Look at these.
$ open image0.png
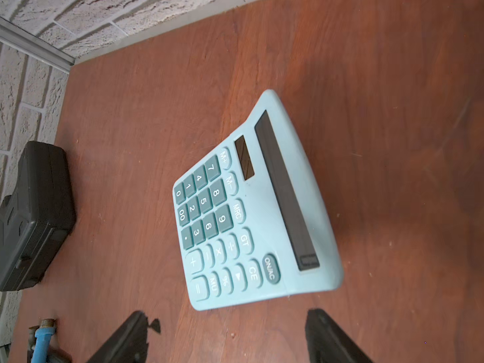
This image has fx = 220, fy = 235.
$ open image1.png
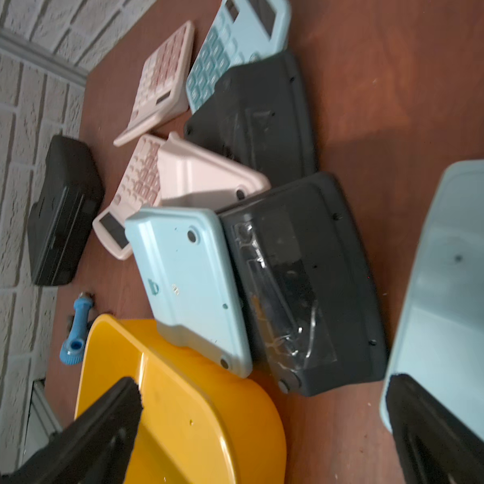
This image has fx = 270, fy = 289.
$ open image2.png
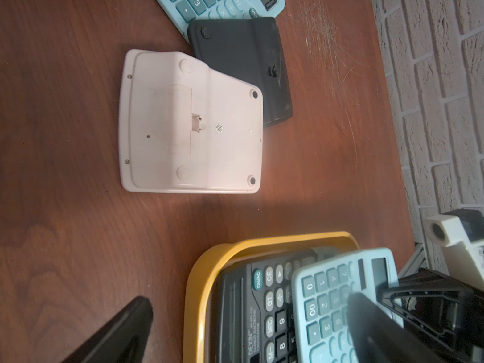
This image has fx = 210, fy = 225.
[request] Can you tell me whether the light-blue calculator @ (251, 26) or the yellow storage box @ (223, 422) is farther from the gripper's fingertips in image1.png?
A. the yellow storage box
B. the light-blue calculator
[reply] B. the light-blue calculator
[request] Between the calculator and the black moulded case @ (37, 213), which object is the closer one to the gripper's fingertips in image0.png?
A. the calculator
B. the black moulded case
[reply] A. the calculator
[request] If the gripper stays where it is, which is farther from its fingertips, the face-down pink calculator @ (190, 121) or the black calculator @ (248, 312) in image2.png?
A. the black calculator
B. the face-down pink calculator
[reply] B. the face-down pink calculator
